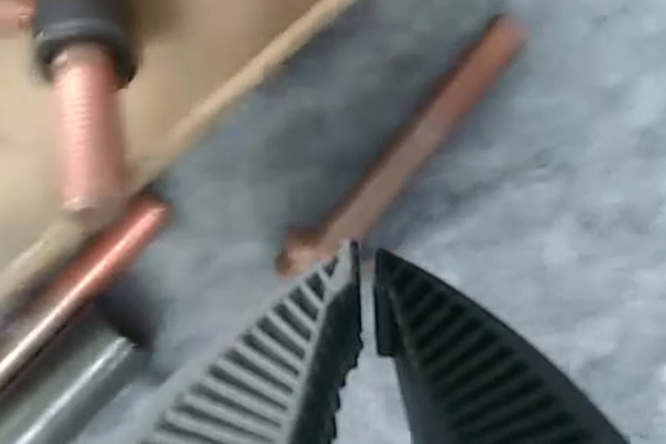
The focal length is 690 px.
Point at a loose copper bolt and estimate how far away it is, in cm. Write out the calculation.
Pixel: (412, 137)
Opposite edges: (289, 275), (520, 30)
Size in the image = sqrt((520 - 289)^2 + (275 - 30)^2) = 337 px
True size ≈ 7.3 cm
Distance from the camera = focal length * true size / size in the image = 690 * 7.3 / 337 = 14.9 cm
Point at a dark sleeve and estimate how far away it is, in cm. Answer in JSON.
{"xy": [45, 388], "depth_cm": 13.8}
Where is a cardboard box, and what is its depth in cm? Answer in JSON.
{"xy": [274, 17], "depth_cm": 14.6}
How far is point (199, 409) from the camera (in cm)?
8.8
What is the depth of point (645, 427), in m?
0.161
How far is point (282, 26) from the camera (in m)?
0.146
